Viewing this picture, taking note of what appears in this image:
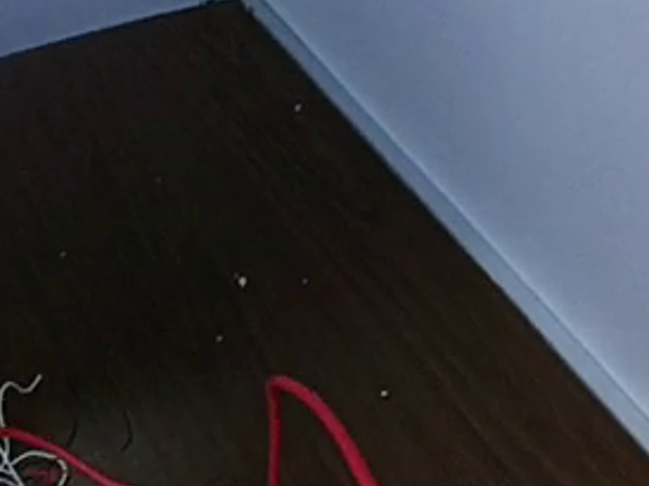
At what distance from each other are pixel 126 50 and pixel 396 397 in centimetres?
45.2

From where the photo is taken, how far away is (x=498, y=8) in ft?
1.859

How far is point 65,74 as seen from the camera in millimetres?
750

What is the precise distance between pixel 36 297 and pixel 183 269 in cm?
11.5

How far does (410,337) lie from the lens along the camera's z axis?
59.0 cm

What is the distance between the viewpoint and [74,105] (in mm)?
722

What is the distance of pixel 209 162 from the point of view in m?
0.691

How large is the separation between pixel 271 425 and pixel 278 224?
18.5 centimetres

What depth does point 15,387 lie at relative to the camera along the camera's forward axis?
1.722ft

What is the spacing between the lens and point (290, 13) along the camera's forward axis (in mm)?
843

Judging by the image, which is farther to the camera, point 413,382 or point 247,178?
point 247,178

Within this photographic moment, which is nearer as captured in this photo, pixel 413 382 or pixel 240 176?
pixel 413 382

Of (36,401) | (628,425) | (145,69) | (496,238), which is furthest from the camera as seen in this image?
(145,69)

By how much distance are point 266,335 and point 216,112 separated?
251 mm

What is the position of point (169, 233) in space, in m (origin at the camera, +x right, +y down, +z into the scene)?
(-0.123, -0.007, 0.633)

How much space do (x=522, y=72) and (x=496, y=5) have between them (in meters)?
0.054

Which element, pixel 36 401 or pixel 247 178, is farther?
pixel 247 178

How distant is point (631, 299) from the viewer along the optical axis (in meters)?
0.548

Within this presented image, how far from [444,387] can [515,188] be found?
0.170m

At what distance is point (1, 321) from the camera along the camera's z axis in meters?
0.558

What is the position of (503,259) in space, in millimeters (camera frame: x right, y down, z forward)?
(149, 14, 661)

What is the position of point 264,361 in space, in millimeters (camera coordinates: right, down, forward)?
(-43, 83, 563)

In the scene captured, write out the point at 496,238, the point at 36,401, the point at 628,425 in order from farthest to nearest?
the point at 496,238, the point at 628,425, the point at 36,401
